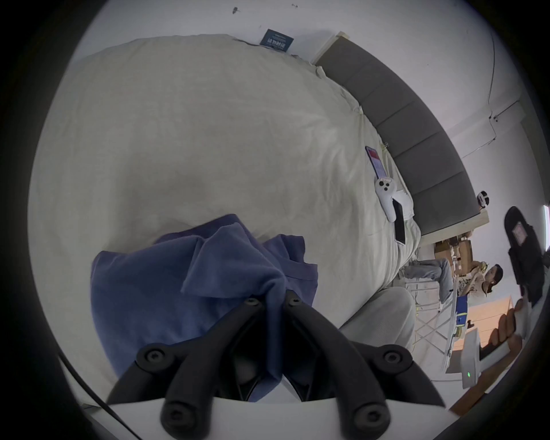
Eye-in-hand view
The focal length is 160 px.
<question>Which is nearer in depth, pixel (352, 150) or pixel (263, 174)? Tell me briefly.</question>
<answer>Looks like pixel (263, 174).</answer>
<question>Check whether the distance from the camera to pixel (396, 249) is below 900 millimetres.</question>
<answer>yes</answer>
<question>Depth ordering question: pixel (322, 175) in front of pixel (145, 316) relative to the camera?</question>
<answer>no</answer>
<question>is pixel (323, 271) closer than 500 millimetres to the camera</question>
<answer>yes</answer>
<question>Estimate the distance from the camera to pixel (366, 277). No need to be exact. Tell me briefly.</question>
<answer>About 289 millimetres.</answer>
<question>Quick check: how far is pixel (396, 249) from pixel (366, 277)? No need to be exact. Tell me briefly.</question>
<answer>approx 195 millimetres</answer>
